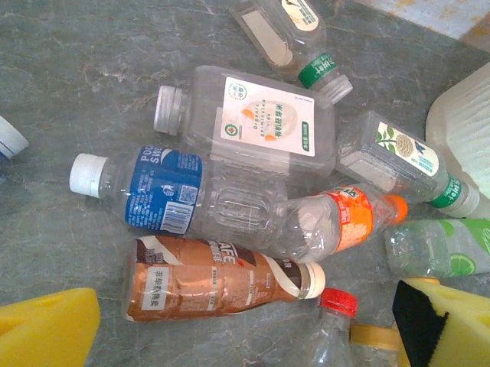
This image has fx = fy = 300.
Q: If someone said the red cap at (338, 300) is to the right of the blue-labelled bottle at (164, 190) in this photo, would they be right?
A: yes
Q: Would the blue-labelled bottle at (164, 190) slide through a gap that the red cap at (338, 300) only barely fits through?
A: no
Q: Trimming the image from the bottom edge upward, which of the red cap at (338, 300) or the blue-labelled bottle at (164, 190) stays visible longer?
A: the blue-labelled bottle
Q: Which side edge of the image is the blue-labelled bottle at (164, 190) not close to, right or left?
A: right
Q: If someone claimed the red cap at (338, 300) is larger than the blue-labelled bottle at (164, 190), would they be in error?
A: yes
